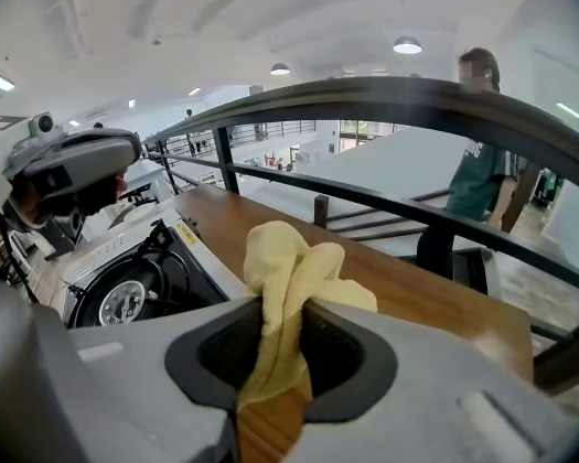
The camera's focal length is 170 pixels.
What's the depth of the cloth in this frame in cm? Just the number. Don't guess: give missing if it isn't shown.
10.5
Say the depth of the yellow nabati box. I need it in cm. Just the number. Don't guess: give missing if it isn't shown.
missing
